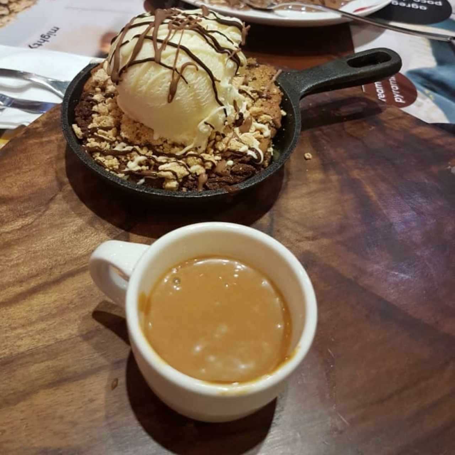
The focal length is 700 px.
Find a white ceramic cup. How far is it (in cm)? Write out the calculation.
Position in the image: (183, 250)
Edges: (109, 240), (287, 377)
Size in the image = √((287 - 109)² + (377 - 240)²) = 225 px
Actual size ≈ 8.7 cm
Distance from the camera = focal length × actual size / size in the image = 700 × 8.7 / 225 = 27.1 cm
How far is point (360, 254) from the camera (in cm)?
35.3
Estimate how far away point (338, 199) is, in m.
0.376
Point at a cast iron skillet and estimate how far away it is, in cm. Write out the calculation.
Position in the image: (284, 137)
Edges: (86, 164), (398, 71)
Size in the image = √((398 - 86)² + (164 - 71)²) = 326 px
Actual size ≈ 18.1 cm
Distance from the camera = focal length × actual size / size in the image = 700 × 18.1 / 326 = 38.9 cm
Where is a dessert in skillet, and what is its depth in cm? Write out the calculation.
Position in the image: (180, 104)
Edges: (79, 102), (279, 108)
Size in the image = √((279 - 79)² + (108 - 102)²) = 200 px
Actual size ≈ 10.2 cm
Distance from the camera = focal length × actual size / size in the image = 700 × 10.2 / 200 = 35.7 cm
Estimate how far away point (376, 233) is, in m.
0.364
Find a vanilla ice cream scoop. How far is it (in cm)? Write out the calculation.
Position in the image: (178, 72)
Edges: (147, 14), (210, 132)
Size in the image = √((210 - 147)² + (132 - 14)²) = 134 px
Actual size ≈ 6.8 cm
Distance from the camera = focal length × actual size / size in the image = 700 × 6.8 / 134 = 35.5 cm
